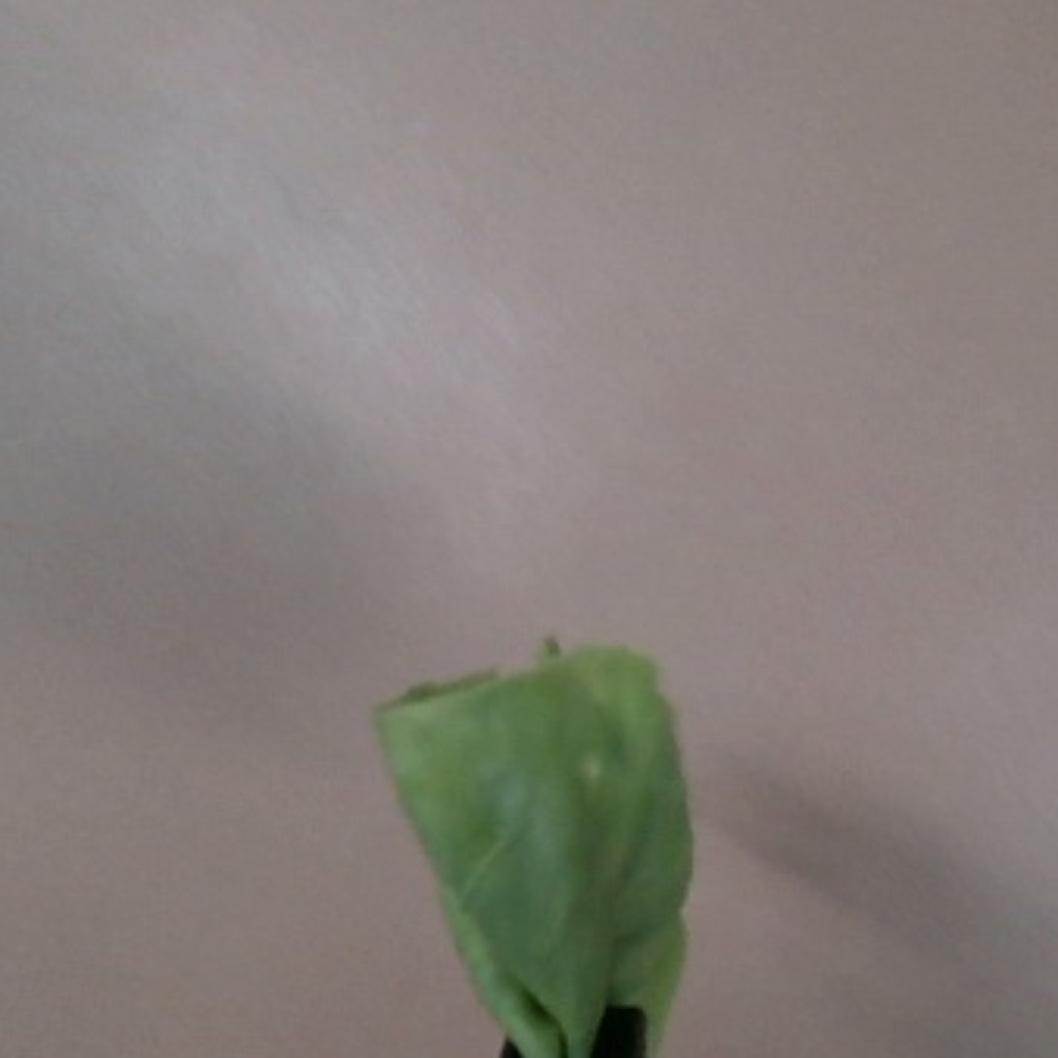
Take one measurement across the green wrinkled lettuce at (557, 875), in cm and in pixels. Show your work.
Physical span ≈ 3.3 cm
Opposite edges: (446, 916), (690, 828)
Span in the image = √((690 − 446)² + (916 − 828)²) = 259 px
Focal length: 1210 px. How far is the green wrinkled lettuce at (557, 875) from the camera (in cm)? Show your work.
Distance from the camera = focal length × physical span / span in the image = 1210 × 3.3 / 259 = 15.4 cm
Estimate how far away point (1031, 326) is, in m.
0.316
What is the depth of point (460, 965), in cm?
33.6
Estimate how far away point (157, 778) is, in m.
0.337
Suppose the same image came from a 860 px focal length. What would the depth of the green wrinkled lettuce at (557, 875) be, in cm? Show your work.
Distance from the camera = focal length × physical span / span in the image = 860 × 3.3 / 259 = 11.0 cm
